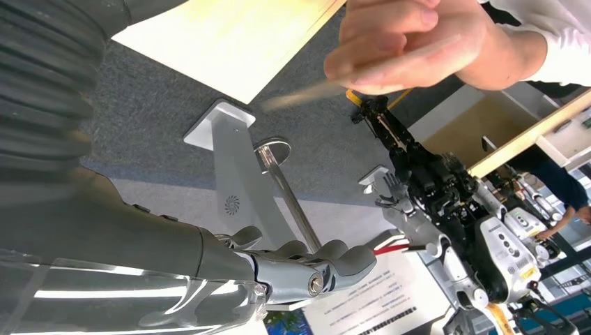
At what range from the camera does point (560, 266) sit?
615.8 cm

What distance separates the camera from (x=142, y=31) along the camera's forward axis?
369 millimetres

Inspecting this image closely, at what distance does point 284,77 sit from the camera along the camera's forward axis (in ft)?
5.391
